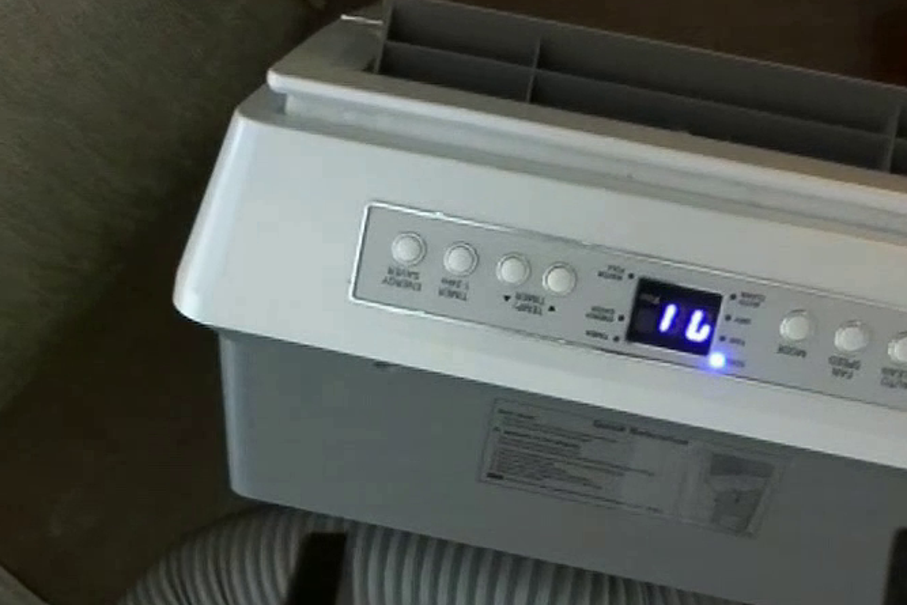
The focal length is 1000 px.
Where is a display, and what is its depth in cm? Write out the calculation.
Location: (676, 310)
Opposite edges: (633, 309), (715, 326)
Size in pixels = √((715 − 633)² + (326 − 309)²) = 84 px
Real size ≈ 4.0 cm
Distance = focal length × real size ÷ size in pixels = 1000 × 4.0 ÷ 84 = 47.6 cm
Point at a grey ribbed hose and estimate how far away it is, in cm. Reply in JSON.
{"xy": [452, 600], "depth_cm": 79.7}
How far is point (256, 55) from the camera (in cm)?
62.6
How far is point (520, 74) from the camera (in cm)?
51.2
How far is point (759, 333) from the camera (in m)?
0.477
